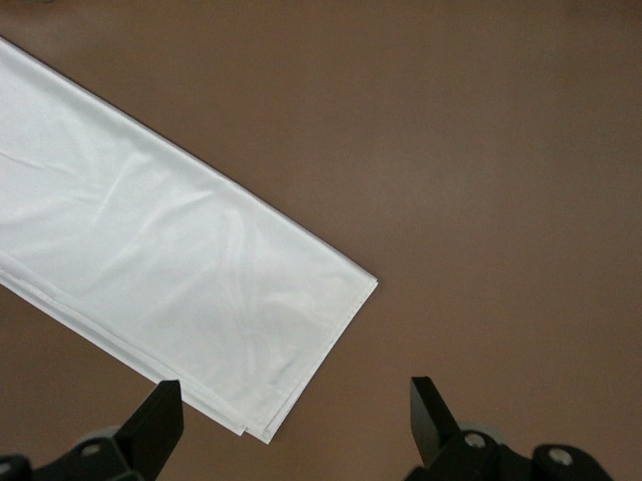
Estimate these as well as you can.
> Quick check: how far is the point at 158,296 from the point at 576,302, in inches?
27.0
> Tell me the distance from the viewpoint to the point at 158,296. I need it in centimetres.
64.6
